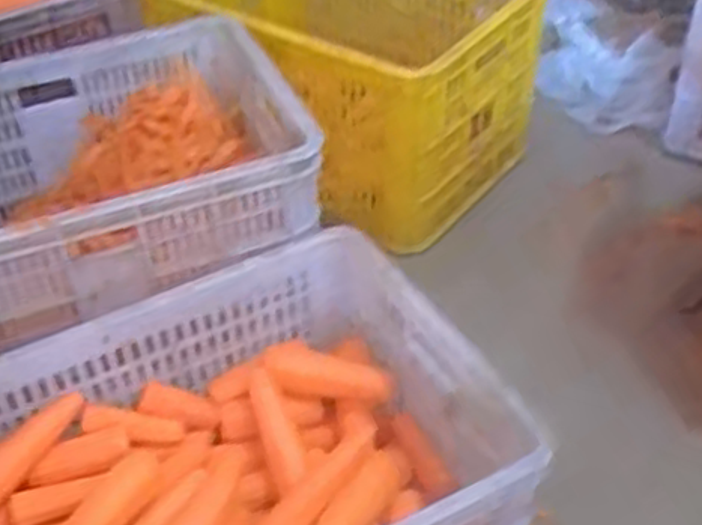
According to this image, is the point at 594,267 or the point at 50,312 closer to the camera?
the point at 50,312

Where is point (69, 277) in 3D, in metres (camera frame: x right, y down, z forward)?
(-0.327, 0.018, 1.053)

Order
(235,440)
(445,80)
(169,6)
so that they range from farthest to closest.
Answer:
1. (169,6)
2. (445,80)
3. (235,440)

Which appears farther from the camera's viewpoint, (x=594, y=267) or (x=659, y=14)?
(x=659, y=14)

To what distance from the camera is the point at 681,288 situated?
1318 millimetres

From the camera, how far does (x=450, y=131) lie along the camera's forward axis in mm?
1305

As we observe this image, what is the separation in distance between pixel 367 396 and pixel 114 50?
0.67 meters

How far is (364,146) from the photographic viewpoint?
1.41 meters

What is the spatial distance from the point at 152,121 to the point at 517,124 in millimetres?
585

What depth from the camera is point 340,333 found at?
3.397 ft

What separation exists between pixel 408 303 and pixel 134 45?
65.8 cm

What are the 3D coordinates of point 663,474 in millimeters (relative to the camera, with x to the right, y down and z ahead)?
(333, 228, 1000)

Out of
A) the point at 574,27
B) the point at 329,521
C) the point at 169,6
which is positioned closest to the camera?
the point at 329,521

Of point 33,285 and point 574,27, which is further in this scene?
point 574,27

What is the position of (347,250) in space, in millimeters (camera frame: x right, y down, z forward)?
(-5, -12, 988)

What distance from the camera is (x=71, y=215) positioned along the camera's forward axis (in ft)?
3.25

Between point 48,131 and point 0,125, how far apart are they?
70 millimetres

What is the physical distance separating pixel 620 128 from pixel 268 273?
891 mm

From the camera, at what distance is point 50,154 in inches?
54.69

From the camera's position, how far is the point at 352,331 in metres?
1.03

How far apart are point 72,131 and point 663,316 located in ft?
2.90

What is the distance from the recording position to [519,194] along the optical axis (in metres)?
1.54

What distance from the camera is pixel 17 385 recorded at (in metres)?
0.88
